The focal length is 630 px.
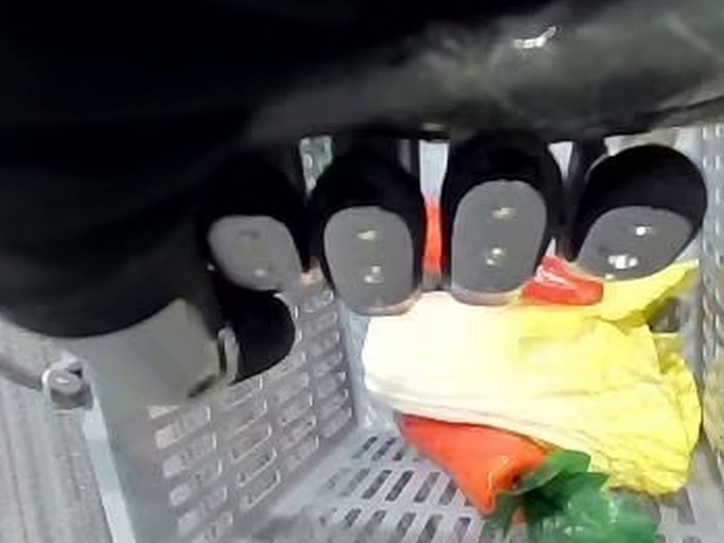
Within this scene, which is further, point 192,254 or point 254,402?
point 254,402

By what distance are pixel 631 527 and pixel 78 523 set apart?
2.139 ft

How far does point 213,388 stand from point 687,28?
78 millimetres

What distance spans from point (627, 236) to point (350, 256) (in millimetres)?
38

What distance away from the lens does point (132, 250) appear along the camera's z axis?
7.5 cm

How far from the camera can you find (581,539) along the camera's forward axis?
0.270 m

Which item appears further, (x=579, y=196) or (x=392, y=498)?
(x=392, y=498)

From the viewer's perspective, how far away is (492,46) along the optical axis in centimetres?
7.0

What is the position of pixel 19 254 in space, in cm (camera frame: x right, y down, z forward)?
(-3.6, -0.2, 6.8)

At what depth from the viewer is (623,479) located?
0.928ft

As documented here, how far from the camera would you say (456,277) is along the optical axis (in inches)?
3.57

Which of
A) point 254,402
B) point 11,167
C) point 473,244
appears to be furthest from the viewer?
point 254,402

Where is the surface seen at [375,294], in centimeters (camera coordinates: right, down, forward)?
(0.2, 0.3, 9.2)

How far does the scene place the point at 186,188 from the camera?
0.074m

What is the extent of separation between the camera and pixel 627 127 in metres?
0.074

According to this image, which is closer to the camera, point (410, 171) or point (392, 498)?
point (410, 171)

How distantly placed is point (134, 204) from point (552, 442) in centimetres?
26.9

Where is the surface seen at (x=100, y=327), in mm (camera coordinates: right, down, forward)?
(-34, 7, 81)

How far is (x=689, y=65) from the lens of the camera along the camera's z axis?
6.6 centimetres

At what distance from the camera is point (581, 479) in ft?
0.946

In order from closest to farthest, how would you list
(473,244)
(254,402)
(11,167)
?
1. (11,167)
2. (473,244)
3. (254,402)
